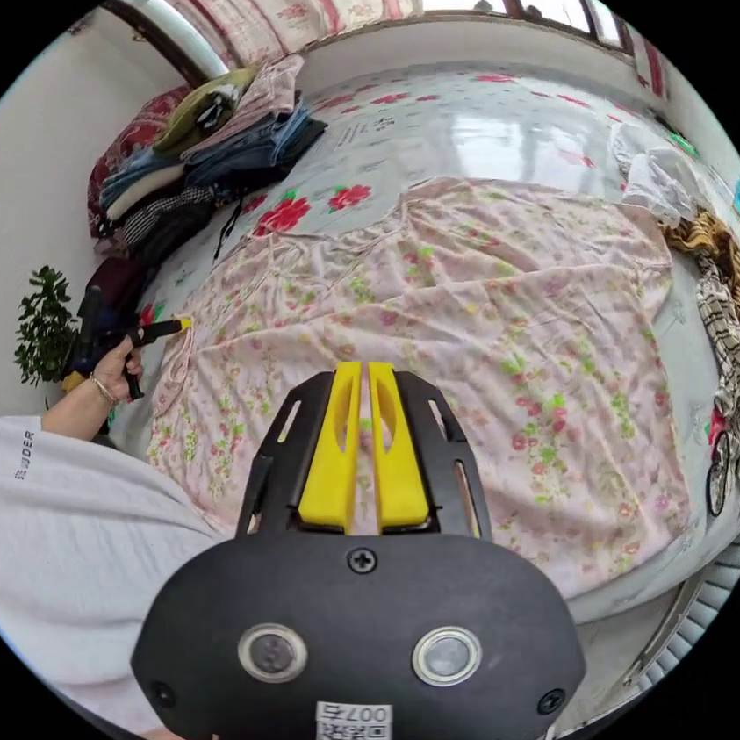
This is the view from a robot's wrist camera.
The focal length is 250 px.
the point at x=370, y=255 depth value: 41.9 centimeters
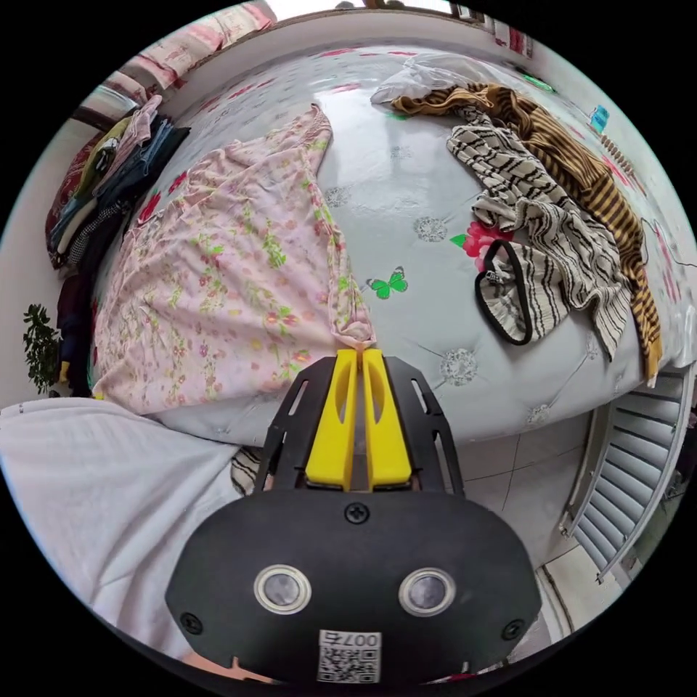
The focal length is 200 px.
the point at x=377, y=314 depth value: 23.2 centimeters
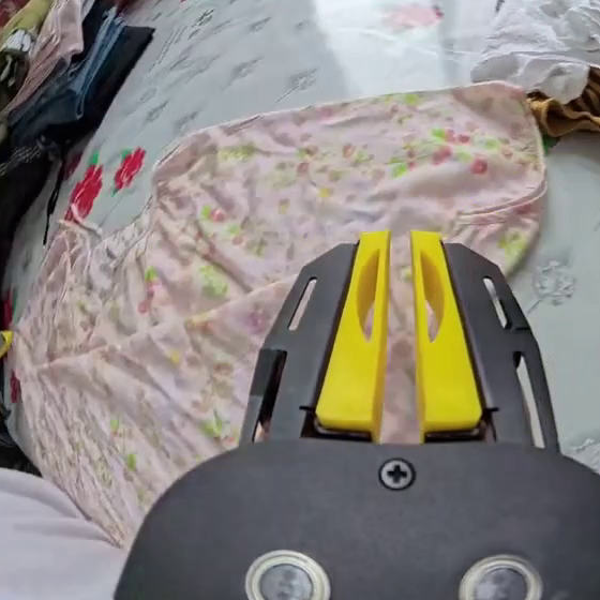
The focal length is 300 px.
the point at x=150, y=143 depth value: 54.6 centimeters
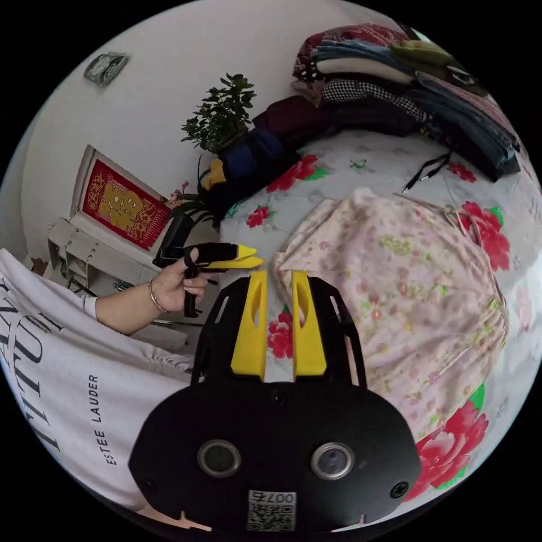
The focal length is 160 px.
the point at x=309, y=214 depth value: 47.8 centimeters
